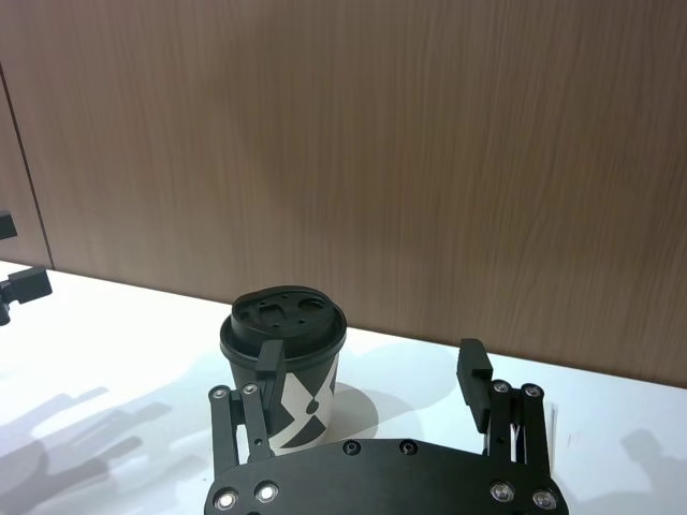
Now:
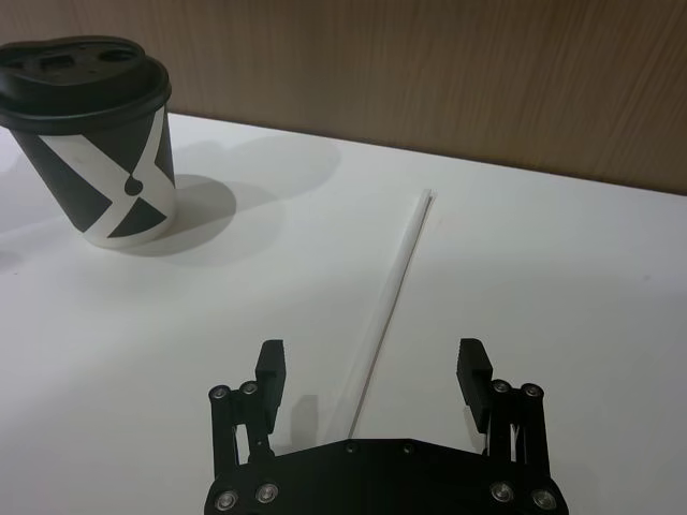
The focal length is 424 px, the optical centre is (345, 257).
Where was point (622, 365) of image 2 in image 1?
out of view
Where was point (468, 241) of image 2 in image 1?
[602, 460]
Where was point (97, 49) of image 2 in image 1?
[295, 299]
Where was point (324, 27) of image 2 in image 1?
[445, 261]
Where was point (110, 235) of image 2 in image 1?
[282, 446]
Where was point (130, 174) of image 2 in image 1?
[313, 397]
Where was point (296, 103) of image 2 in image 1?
[416, 315]
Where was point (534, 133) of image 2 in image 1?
[640, 346]
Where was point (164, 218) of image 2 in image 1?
[324, 429]
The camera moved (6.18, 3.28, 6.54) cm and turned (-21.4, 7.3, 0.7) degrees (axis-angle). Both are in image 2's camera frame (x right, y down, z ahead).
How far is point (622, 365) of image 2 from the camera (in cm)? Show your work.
In image 1: out of view, so can't triangulate
Depth by eye ≈ 23.5 cm
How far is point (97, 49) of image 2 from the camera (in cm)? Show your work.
In image 1: (295, 299)
Lens distortion: small
With the camera's turn undone = (295, 299) rotated by (21.4, -7.3, -0.7) degrees = (235, 137)
Disparity in x = 235 - 97 = 138 px
Pixels from centre = 235 - 345 = -110 px
Depth = (focal length × move right - pixels from centre × move ahead) / disparity = (424 × 6.18 - (-110) × 6.54) / 138 = (2620.32 - (-719.4)) / 138 = 3339.72 / 138 = 24.2 cm
